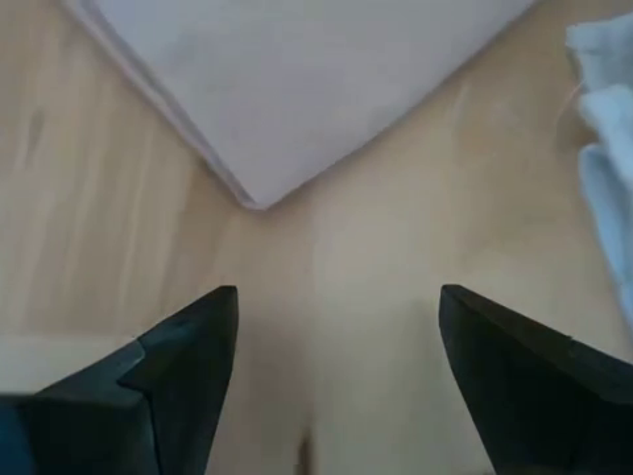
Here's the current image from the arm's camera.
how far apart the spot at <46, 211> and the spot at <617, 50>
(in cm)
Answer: About 18.4cm, straight-line.
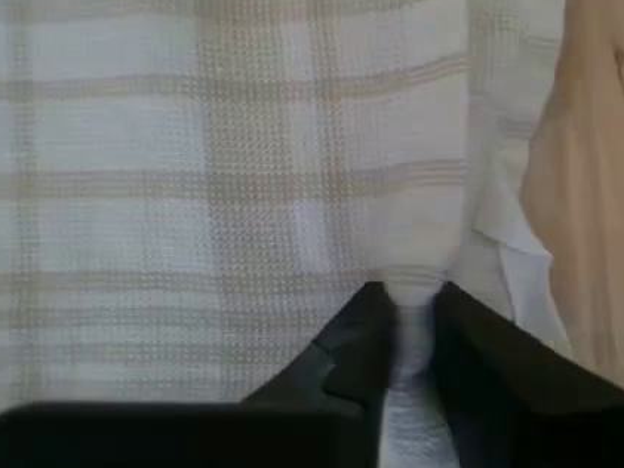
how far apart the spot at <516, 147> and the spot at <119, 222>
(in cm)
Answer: About 9.9cm, straight-line.
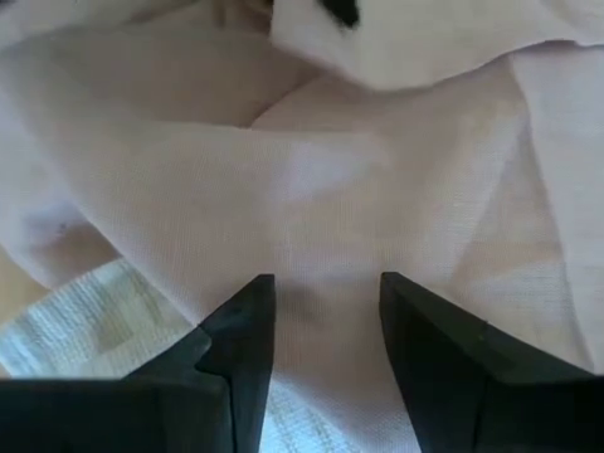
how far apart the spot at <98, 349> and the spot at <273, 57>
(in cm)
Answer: About 12.0cm, straight-line.
